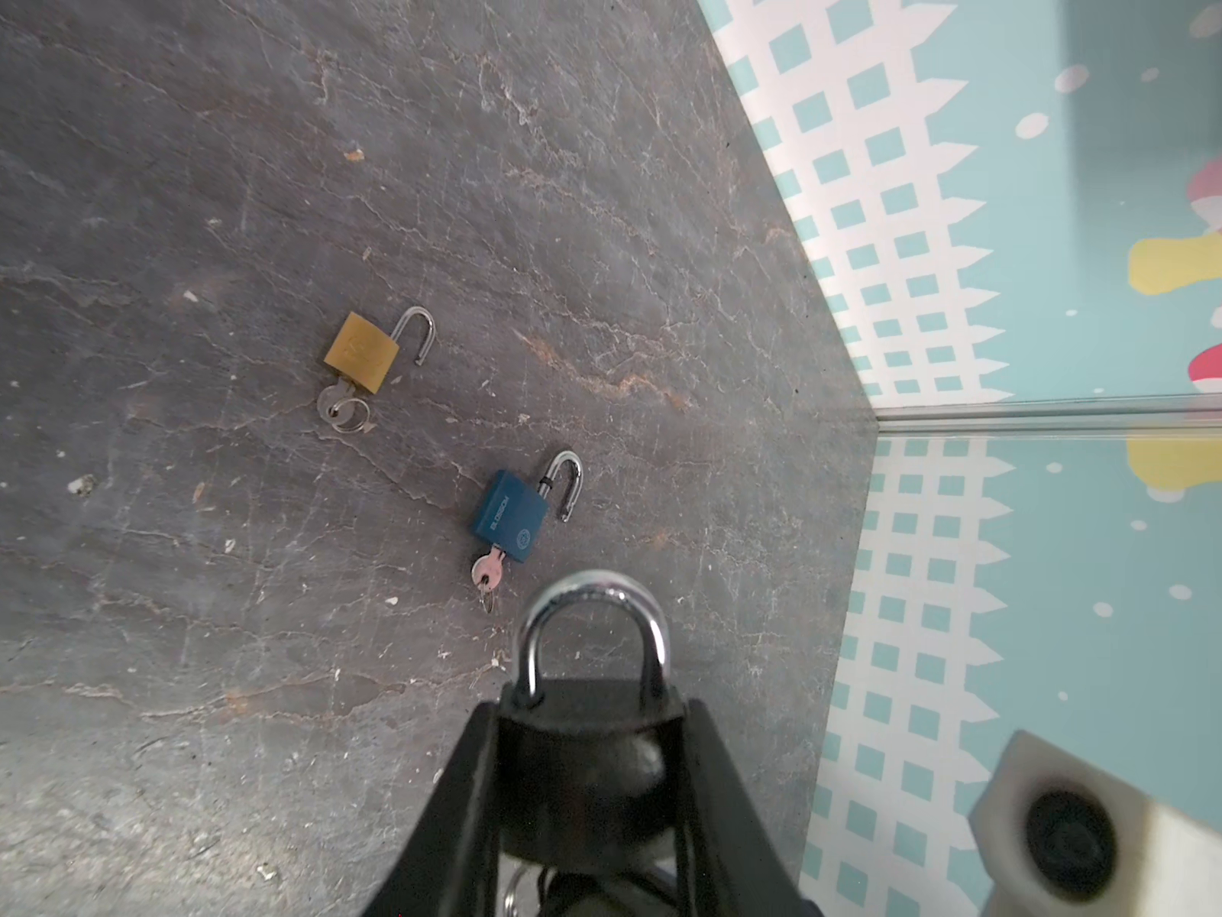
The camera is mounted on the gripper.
(1) Suppose a cable pulls the shackle near (606,587) and the blue padlock near (514,507) toward the lens at the same speed. Does the blue padlock near (514,507) arrive first?
Solution: No.
(2) Flicking between left and right images of a stereo camera here, which would appear to jump more: the blue padlock near (514,507) or the black padlock near (590,733)?
Solution: The black padlock.
